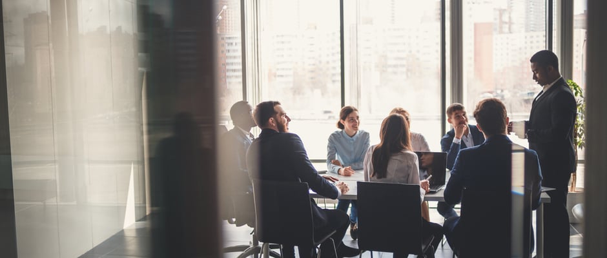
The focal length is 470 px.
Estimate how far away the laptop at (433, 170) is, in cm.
357.2
